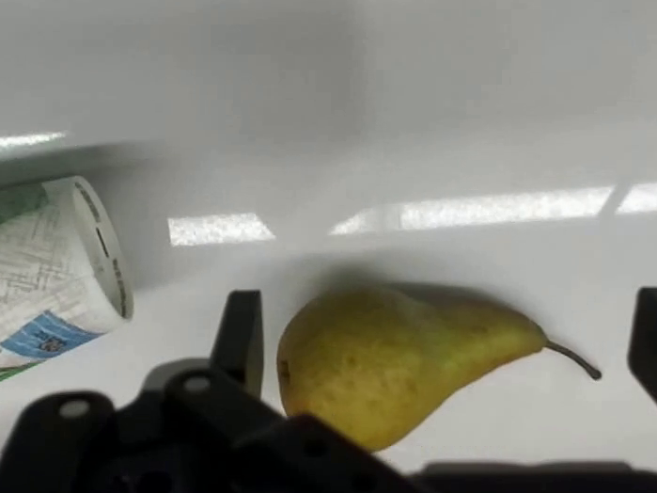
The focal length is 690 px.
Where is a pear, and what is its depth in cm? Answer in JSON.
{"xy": [371, 360], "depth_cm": 25.3}
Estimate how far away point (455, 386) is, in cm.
27.8
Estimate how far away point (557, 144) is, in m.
0.295
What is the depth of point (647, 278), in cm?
31.0
